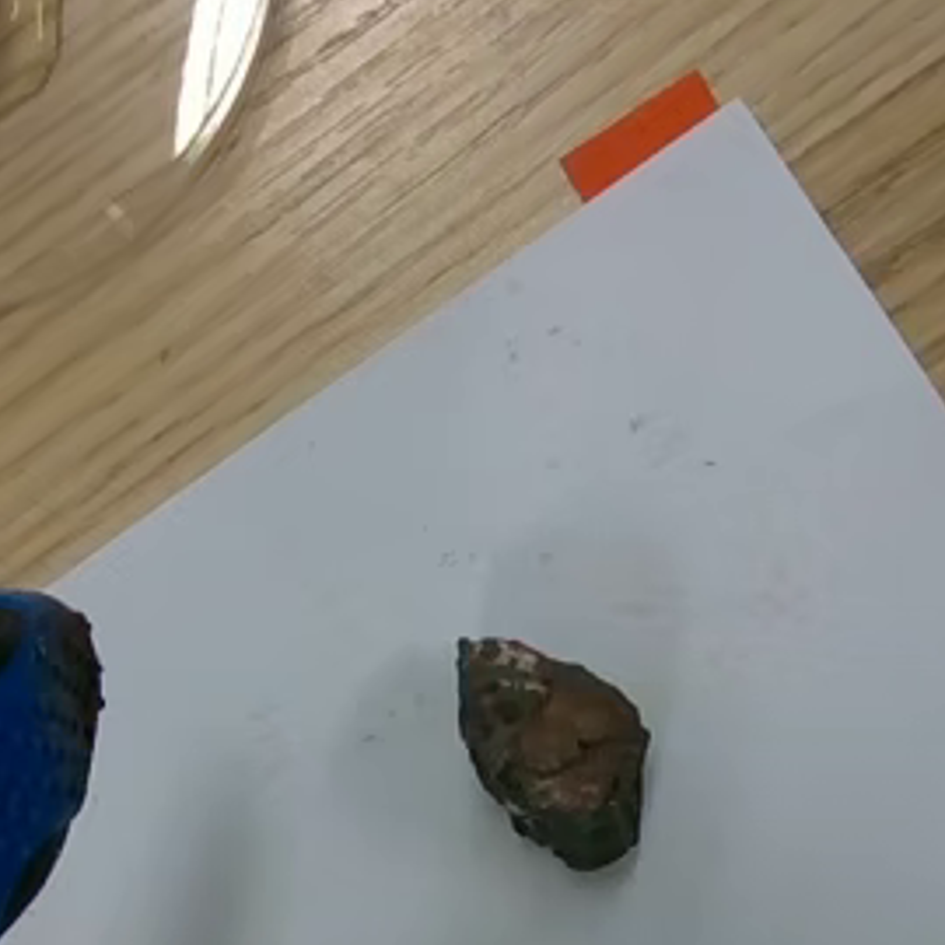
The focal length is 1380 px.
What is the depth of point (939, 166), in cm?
15.8
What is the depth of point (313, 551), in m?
0.161
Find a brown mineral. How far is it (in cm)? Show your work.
Location: (561, 743)
Edges: (554, 659), (554, 852)
Apparent size = 852 - 659 = 193 px
True size ≈ 2.1 cm
Depth = focal length · true size / apparent size = 1380 · 2.1 / 193 = 15.0 cm
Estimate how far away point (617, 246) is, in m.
0.159
